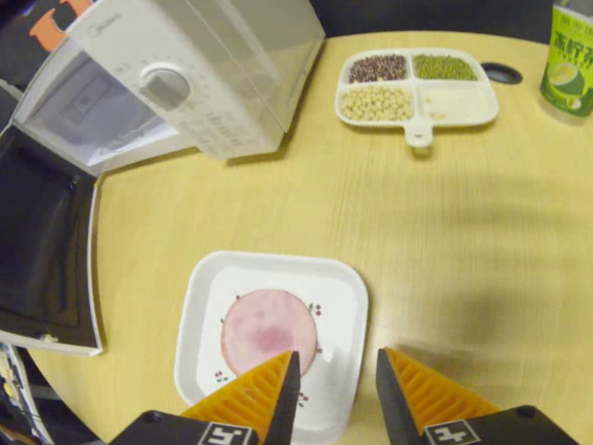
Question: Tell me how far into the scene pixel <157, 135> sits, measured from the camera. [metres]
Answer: 0.308 metres.

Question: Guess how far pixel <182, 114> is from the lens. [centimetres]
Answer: 19.6 centimetres.

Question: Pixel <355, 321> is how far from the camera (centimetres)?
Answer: 17.2 centimetres.

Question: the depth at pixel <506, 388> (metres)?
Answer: 0.111 metres.

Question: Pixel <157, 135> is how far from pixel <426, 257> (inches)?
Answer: 13.0 inches.

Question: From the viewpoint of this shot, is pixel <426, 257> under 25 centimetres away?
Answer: Yes.

